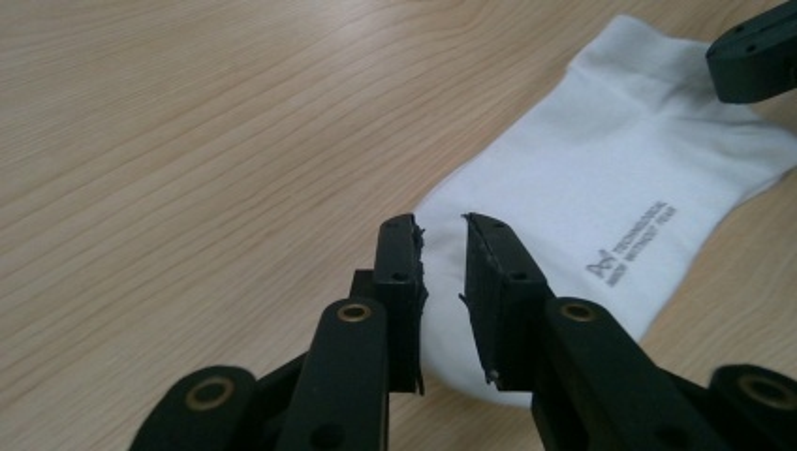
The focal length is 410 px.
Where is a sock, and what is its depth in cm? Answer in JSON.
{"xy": [621, 168], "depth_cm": 16.4}
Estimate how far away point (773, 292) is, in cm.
14.3
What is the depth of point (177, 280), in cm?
14.3
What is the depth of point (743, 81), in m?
0.142
